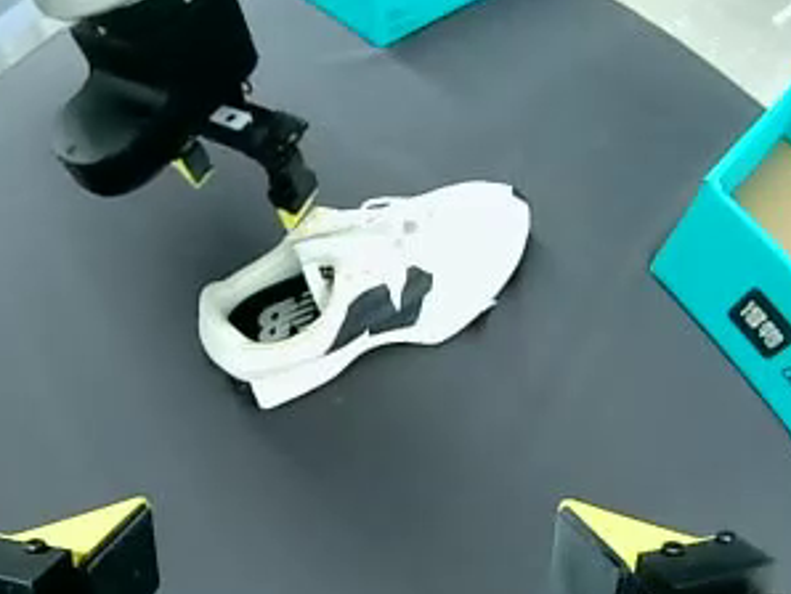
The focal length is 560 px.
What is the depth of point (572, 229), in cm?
49.2
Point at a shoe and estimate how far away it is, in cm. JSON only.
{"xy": [370, 285], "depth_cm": 40.6}
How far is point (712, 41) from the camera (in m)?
1.605
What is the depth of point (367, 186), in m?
0.540
